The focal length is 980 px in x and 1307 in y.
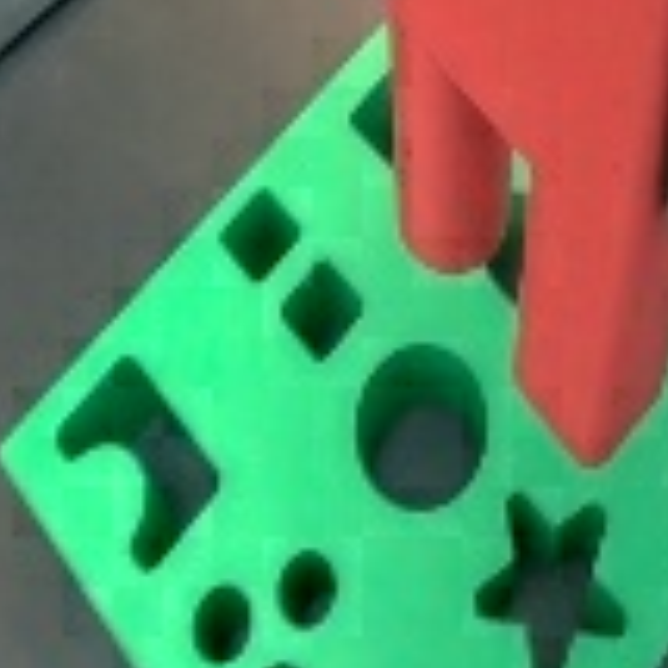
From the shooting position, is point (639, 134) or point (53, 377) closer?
point (639, 134)

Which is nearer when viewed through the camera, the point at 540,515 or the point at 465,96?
the point at 465,96

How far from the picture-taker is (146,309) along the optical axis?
0.42m

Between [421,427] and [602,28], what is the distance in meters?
0.33

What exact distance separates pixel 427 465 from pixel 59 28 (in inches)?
10.71

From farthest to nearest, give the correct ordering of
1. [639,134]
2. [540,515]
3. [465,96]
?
[540,515] → [465,96] → [639,134]

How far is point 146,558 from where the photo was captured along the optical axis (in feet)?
1.33

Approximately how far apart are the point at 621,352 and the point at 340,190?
281 millimetres

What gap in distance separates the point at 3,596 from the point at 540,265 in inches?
13.62

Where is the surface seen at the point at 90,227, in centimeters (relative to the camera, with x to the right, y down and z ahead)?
(-11.6, -4.0, 49.7)

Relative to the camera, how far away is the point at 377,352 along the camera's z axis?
1.318 ft

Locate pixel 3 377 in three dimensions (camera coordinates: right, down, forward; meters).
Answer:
(-0.148, 0.013, 0.478)

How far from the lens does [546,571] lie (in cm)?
40.9

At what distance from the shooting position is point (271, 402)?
1.318 feet

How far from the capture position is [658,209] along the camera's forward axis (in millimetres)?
131

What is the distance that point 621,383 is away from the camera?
0.16 metres

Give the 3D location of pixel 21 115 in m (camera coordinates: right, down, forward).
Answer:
(-0.158, -0.085, 0.524)

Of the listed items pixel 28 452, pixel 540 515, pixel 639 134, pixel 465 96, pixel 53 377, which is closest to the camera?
pixel 639 134

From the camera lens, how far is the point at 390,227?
41.9 centimetres

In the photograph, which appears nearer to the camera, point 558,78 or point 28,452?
point 558,78

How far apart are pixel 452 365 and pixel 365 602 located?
0.08 m

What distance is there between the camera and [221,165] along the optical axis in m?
0.50

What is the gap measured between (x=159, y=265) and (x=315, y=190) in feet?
0.31
